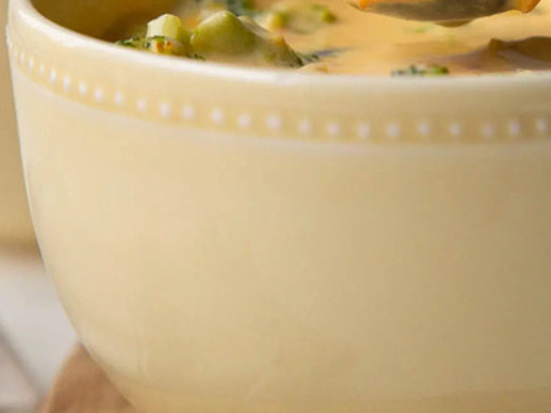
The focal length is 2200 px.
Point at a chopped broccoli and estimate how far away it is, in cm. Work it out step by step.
Pixel: (243, 41)
Endpoints: (196, 28), (301, 57)
Apparent size = √((301 - 196)² + (57 - 28)²) = 109 px
Real size ≈ 1.8 cm
Distance from the camera = focal length · real size / apparent size = 2200 · 1.8 / 109 = 36.3 cm
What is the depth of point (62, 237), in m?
0.352
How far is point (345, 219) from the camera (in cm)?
32.4
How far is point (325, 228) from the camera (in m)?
0.325
